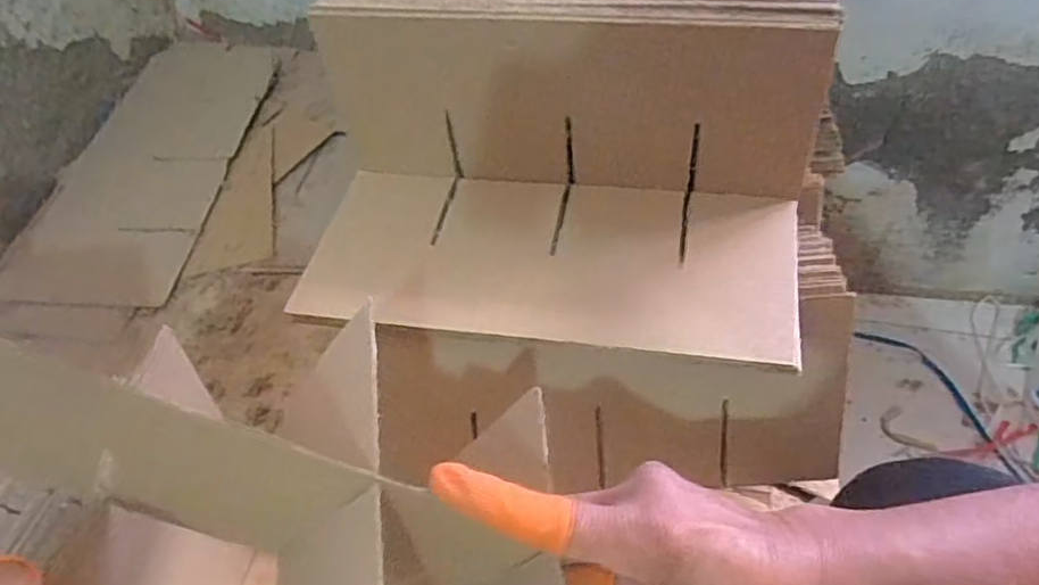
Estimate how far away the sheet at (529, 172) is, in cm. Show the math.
Endpoints: (315, 32), (828, 80)
Actual span ≈ 31.3 cm
Span in the image = √((828 - 315)² + (80 - 32)²) = 515 px
Focal length ≈ 690 px
Depth = focal length · actual span / span in the image = 690 · 31.3 / 515 = 41.9 cm
